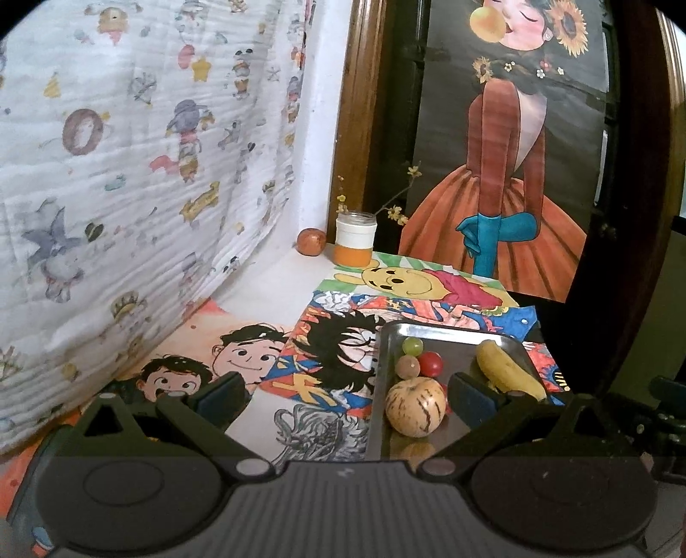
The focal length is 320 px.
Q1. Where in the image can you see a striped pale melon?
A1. 414,407

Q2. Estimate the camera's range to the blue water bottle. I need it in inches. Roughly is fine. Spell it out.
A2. No blue water bottle in this image.

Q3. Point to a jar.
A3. 354,241

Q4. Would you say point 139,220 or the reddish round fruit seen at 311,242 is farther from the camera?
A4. The reddish round fruit seen at 311,242.

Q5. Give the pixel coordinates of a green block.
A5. No green block in this image.

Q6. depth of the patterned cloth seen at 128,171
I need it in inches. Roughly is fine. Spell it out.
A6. Eight inches.

